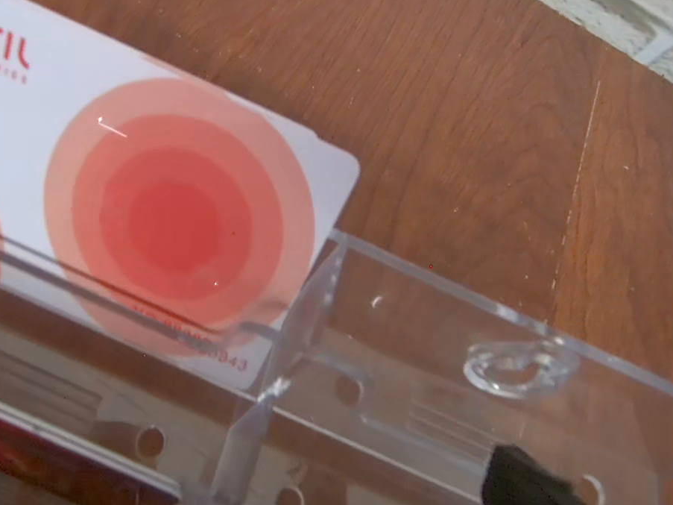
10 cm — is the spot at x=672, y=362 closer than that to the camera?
No.
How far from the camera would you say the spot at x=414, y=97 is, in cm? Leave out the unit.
26.1
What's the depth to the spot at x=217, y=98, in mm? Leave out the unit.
84
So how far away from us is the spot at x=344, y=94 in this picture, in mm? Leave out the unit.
244
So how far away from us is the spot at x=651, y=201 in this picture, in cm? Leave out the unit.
29.8
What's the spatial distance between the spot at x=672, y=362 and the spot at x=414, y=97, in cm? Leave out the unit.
15.8
